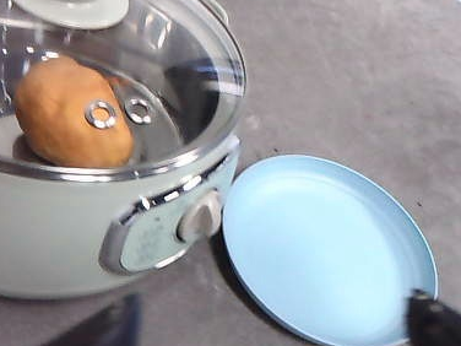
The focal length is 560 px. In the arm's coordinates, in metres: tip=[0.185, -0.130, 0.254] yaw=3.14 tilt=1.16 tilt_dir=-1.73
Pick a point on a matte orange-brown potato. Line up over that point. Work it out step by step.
Matte orange-brown potato: pixel (71, 114)
Going straight down, the gripper lands: below the image
Offset right in the image ≈ -0.087 m
Offset up in the image ≈ 0.212 m
Image right, in the arm's axes = (cos(yaw), sin(yaw)) = (cos(3.14), sin(3.14)) = (-1.000, 0.002)
Image up, in the arm's axes = (-sin(yaw), cos(yaw)) = (-0.002, -1.000)
Move = offset right × image right + offset up × image up = -0.087 × (-1.000, 0.002) + 0.212 × (-0.002, -1.000) = (0.087, -0.212) m
New position = tip + move = (0.185, -0.130) + (0.087, -0.212) = (0.272, -0.342) m
Distance to move = √(0.087² + (-0.212)²) = 0.229 m
Lined up before the move (within 0.02 m)? 0.229 ≥ 0.02, so no
